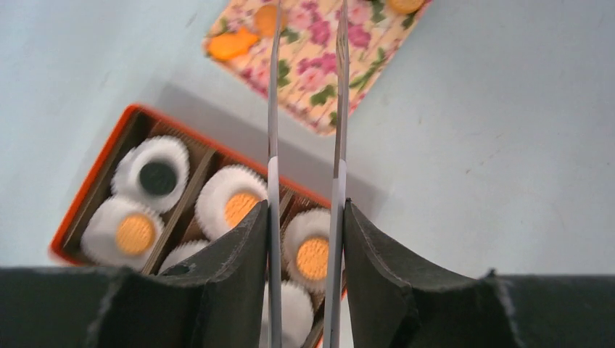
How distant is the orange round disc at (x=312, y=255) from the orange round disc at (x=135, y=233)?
22.2 cm

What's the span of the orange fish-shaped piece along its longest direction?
6.4 cm

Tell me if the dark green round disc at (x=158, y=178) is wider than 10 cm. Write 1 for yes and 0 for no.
0

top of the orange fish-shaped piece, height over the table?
2.0 cm

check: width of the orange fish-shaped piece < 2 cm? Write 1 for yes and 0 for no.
0

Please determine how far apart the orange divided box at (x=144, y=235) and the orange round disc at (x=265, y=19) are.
31.4 cm

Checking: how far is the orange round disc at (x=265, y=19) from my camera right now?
40.0 cm

